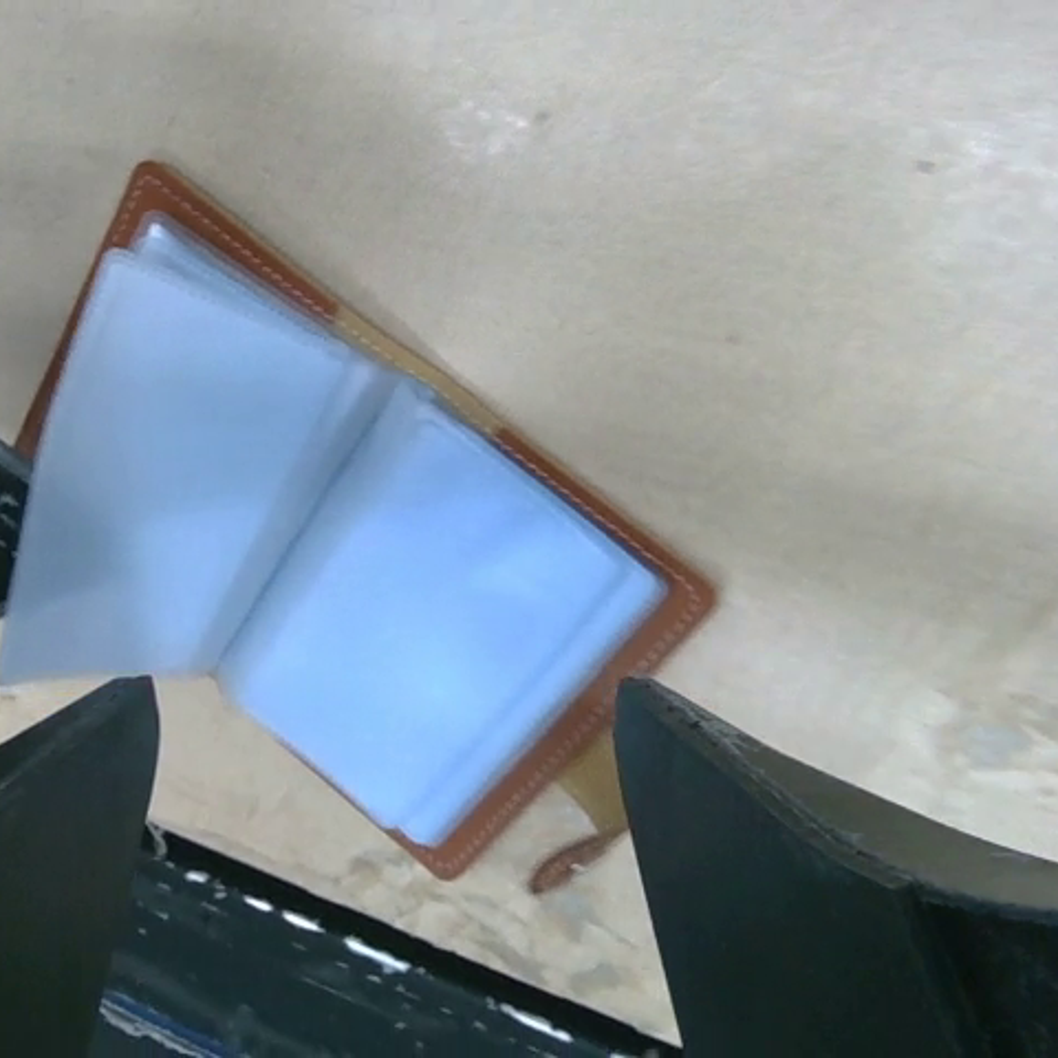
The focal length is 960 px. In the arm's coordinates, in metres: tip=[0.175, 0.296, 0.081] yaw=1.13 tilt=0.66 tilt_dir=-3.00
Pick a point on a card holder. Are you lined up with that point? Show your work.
Card holder: at (510, 759)
Where the gripper would land, going straight down: (505, 588)
Error right in the image ≈ 0.001 m
Error up in the image ≈ -0.042 m
Image right, in the arm's axes = (cos(yaw), sin(yaw)) = (cos(1.13), sin(1.13)) = (0.427, 0.904)
Image up, in the arm's axes = (-sin(yaw), cos(yaw)) = (-0.904, 0.427)
Move = error right × image right + error up × image up = 0.001 × (0.427, 0.904) + (-0.042) × (-0.904, 0.427) = (0.038, -0.017) m
New position = tip + move = (0.175, 0.296) + (0.038, -0.017) = (0.213, 0.279) m
Length of the move = √(0.038² + (-0.017)²) = 0.042 m
Lined up (within 0.02 m)? 0.042 ≥ 0.02, so no
